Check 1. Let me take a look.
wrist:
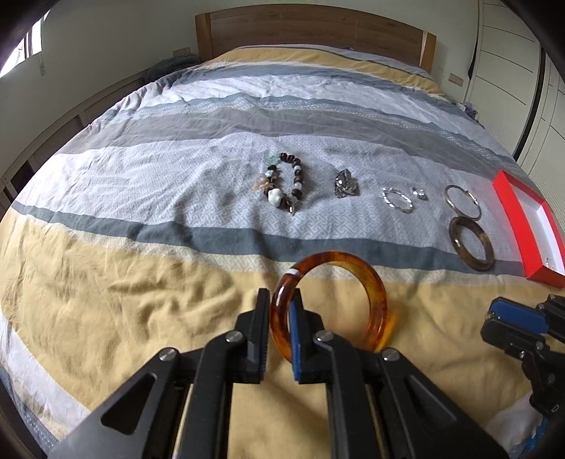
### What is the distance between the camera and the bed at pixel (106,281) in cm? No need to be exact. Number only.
15

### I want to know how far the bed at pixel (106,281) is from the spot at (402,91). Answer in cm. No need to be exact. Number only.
112

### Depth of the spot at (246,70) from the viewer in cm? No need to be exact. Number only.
77

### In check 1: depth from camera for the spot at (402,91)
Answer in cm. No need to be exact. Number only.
68

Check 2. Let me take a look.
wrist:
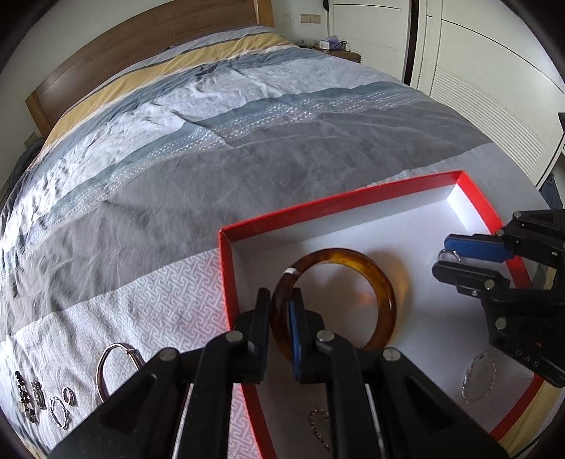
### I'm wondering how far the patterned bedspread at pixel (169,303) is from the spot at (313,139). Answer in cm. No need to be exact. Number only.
21

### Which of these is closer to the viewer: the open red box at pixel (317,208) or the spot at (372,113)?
open red box at pixel (317,208)

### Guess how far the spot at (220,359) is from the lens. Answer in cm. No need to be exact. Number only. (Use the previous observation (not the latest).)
7

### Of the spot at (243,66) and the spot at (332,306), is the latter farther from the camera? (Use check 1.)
No.

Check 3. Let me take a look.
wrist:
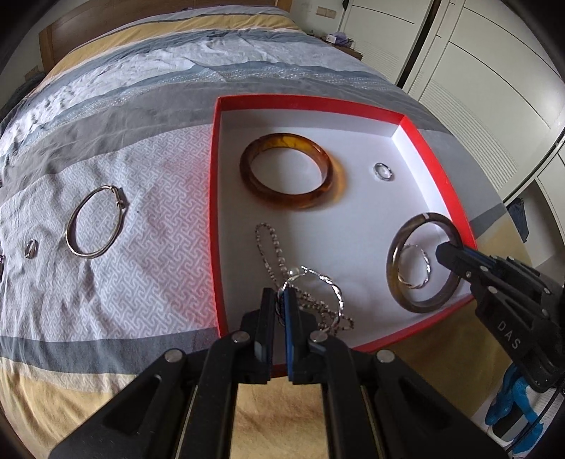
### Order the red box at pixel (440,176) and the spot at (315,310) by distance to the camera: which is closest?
spot at (315,310)

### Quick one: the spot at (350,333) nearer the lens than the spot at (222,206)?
Yes.

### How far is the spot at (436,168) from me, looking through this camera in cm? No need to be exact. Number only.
17

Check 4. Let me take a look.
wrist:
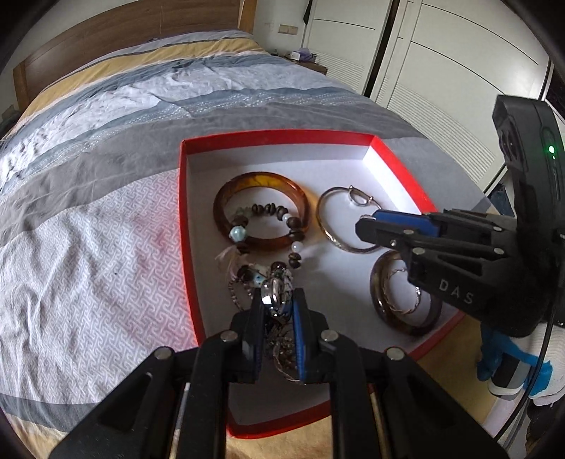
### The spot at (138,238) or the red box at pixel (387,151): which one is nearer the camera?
spot at (138,238)

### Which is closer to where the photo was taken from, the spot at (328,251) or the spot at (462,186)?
spot at (328,251)

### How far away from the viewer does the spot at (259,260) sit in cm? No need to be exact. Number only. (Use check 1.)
17

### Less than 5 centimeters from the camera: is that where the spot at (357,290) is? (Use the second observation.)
No.

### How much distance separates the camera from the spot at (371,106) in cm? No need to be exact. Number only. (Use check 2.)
29

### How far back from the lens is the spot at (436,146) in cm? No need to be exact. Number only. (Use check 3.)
27

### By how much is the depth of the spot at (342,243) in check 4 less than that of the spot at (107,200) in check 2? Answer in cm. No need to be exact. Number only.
5

